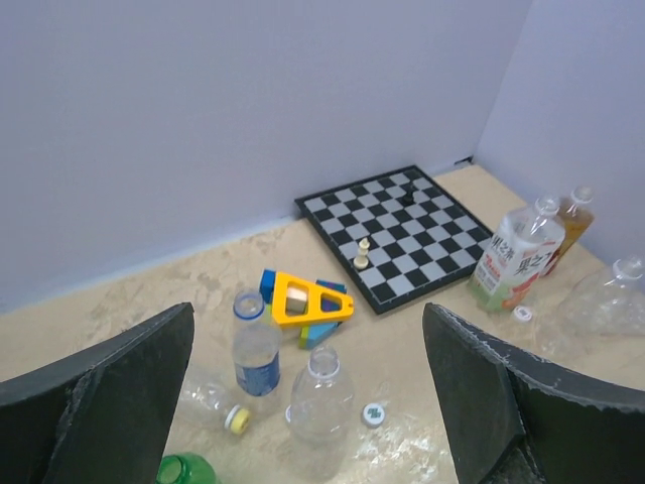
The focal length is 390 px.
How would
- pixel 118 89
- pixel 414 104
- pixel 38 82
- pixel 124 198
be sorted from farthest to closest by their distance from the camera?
pixel 414 104
pixel 124 198
pixel 118 89
pixel 38 82

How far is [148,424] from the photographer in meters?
0.11

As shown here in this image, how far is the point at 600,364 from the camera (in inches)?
24.31

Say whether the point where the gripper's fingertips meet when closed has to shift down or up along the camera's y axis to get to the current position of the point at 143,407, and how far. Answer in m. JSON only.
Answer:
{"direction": "down", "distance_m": 0.020}

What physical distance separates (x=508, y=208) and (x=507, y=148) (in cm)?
15.7

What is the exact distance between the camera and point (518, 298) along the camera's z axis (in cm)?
64.5

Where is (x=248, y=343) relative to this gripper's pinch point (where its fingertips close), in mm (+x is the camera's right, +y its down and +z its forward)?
(-74, 76, 254)

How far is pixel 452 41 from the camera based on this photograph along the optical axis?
29.26 inches

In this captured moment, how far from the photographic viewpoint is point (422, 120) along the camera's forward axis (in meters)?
0.85

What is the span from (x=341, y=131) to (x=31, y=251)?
560 mm

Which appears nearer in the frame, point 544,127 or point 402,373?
point 402,373

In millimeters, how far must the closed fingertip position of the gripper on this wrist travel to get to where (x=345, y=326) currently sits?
502

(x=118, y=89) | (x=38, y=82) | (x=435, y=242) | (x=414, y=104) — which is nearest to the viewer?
(x=38, y=82)

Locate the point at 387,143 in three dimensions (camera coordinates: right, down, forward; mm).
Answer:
(126, -218, 843)

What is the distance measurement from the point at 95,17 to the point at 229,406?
1.628 ft

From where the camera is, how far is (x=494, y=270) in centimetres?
62.2

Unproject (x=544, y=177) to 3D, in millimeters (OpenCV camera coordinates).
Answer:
(476, -148, 860)

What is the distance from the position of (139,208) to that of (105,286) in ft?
0.48

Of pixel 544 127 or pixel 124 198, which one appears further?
pixel 544 127

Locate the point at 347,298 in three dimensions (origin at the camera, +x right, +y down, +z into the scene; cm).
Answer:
(2.9, 8.4, 61.6)

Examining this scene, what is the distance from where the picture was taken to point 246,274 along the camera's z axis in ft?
2.29

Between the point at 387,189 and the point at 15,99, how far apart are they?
642 mm

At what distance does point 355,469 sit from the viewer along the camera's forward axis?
493 millimetres

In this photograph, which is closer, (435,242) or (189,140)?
(189,140)

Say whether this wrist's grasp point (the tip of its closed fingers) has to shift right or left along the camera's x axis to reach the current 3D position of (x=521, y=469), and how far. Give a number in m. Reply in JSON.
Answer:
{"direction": "right", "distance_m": 0.045}

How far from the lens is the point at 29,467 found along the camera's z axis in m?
0.07

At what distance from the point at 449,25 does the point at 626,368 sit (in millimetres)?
656
